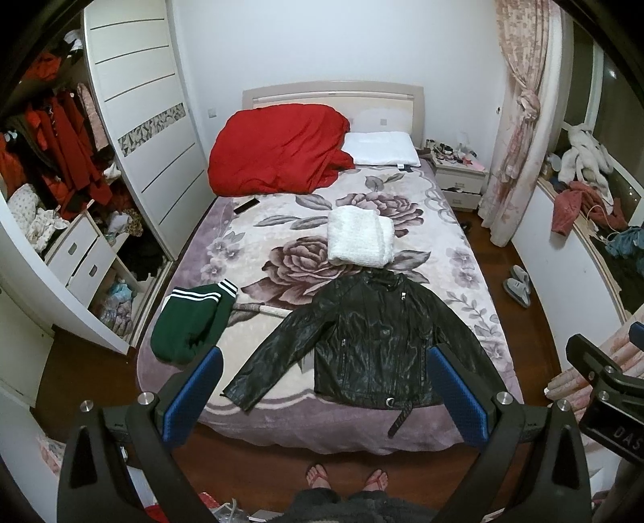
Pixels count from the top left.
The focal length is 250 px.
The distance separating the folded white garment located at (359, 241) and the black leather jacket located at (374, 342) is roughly 0.39 m.
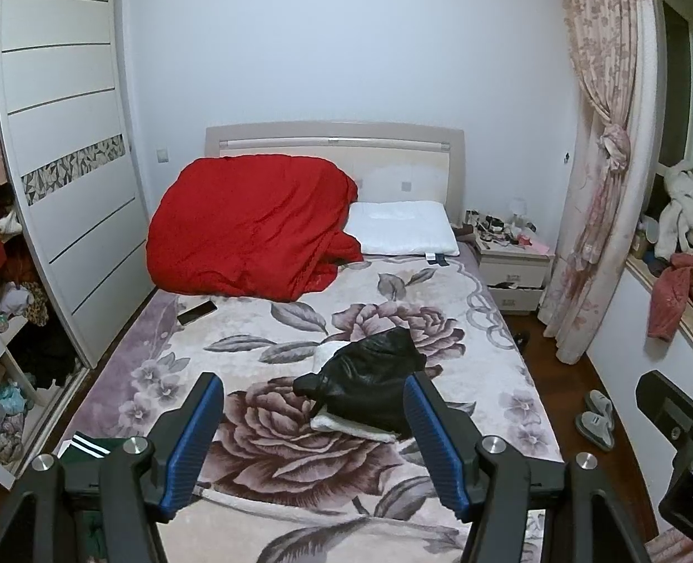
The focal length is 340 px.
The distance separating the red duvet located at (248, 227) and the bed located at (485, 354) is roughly 1.03 m.
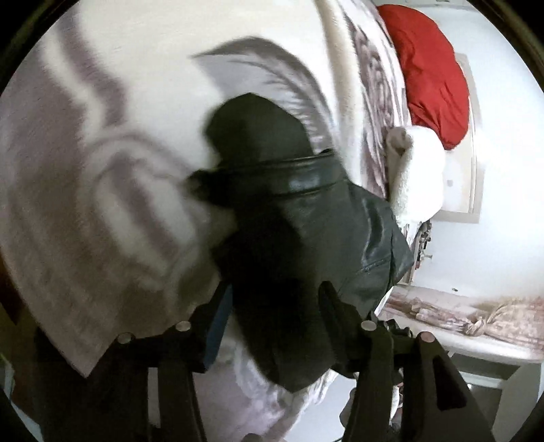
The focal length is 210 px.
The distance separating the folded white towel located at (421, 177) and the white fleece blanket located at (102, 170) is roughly 0.59 m.
